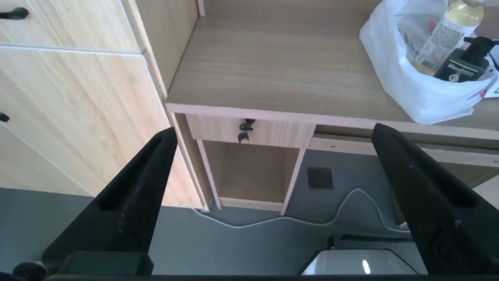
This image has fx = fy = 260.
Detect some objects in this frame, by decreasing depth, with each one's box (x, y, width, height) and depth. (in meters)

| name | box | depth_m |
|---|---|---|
| light wooden cabinet | [0, 124, 90, 72] | 0.869 |
| wooden desk drawer | [186, 115, 129, 33] | 0.585 |
| wooden desk drawer | [308, 134, 191, 35] | 0.583 |
| white plastic bag | [360, 0, 132, 125] | 0.488 |
| clear plastic bottle | [412, 0, 75, 76] | 0.421 |
| wooden desk drawer | [0, 0, 141, 53] | 0.394 |

